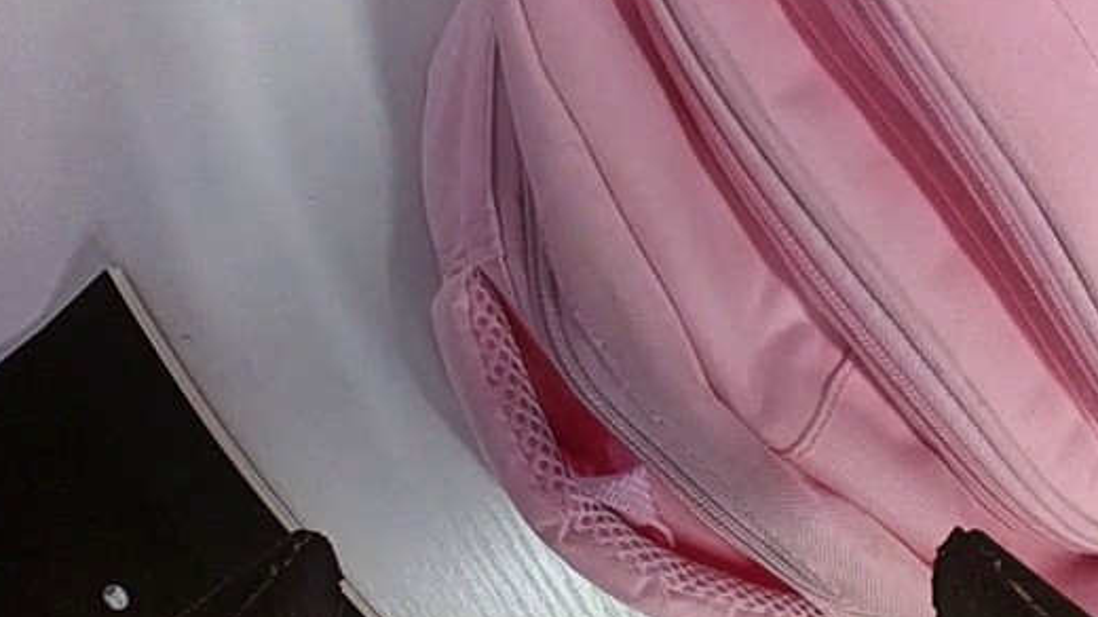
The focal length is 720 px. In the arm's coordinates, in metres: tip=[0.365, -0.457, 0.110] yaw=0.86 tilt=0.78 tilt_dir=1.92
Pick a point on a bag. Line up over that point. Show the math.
Bag: at (866, 191)
Going straight down, the gripper lands at: (531, 504)
Error right in the image ≈ 0.040 m
Error up in the image ≈ 0.059 m
Image right, in the arm's axes = (cos(yaw), sin(yaw)) = (cos(0.86), sin(0.86)) = (0.652, 0.758)
Image up, in the arm's axes = (-sin(yaw), cos(yaw)) = (-0.758, 0.652)
Move = error right · image right + error up · image up = 0.040 · (0.652, 0.758) + 0.059 · (-0.758, 0.652) = (-0.019, 0.069) m
Goal = tip + move = (0.365, -0.457) + (-0.019, 0.069) = (0.346, -0.388) m
Distance to move = √((-0.019)² + 0.069²) = 0.072 m
Lined up already (within 0.02 m)? 0.072 ≥ 0.02, so no
